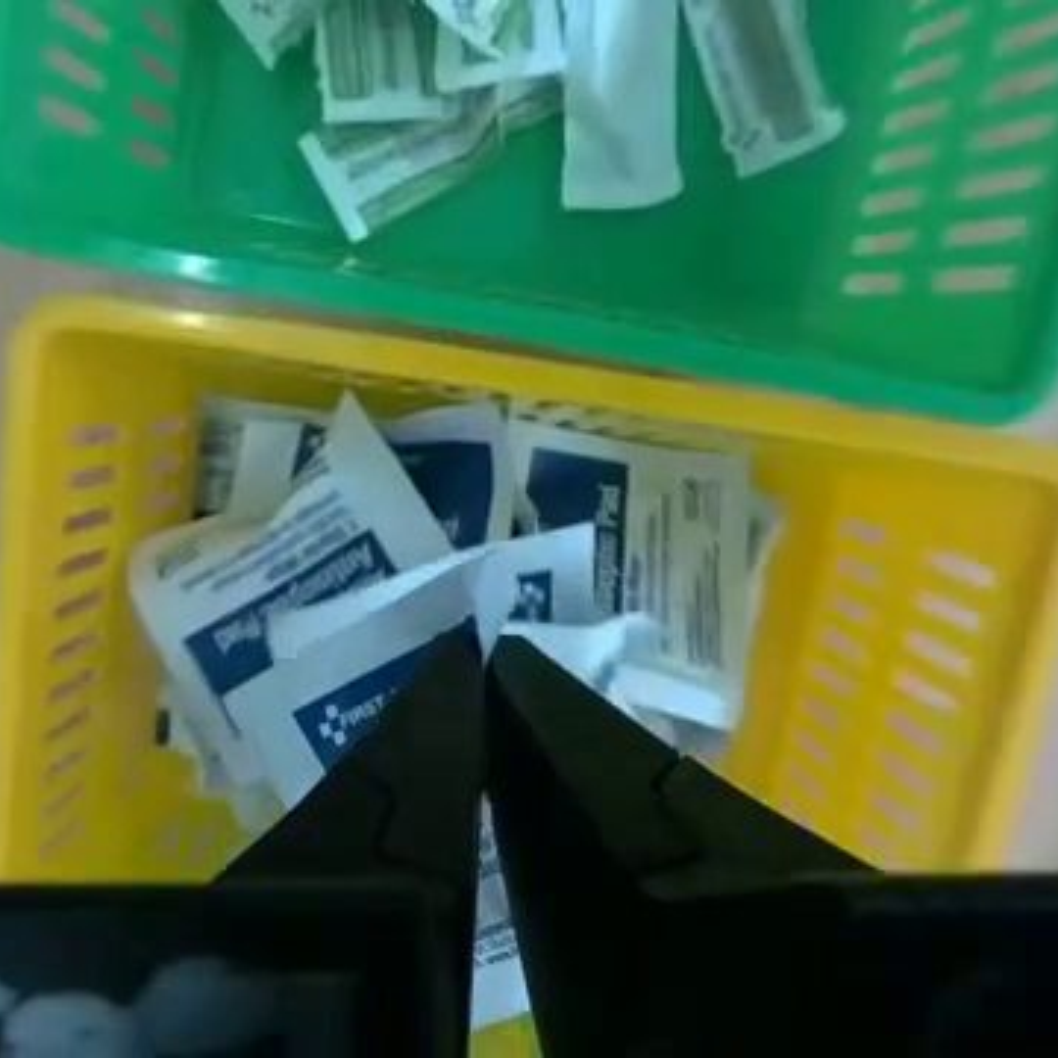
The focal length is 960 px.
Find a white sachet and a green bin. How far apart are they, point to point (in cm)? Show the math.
White sachet: at (633, 166), depth ≈ 17.1 cm
Green bin: at (862, 277), depth ≈ 16.8 cm
Offset in the image plane ≈ 4.5 cm
Depth offset = 17.1 - 16.8 = 0.3 cm
Total distance = √(offset in the image plane² + depth offset²) = √(4.5² + 0.3²) = 4.5 cm
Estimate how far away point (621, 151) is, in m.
0.17
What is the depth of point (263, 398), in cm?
17.4
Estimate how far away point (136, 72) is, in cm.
15.6
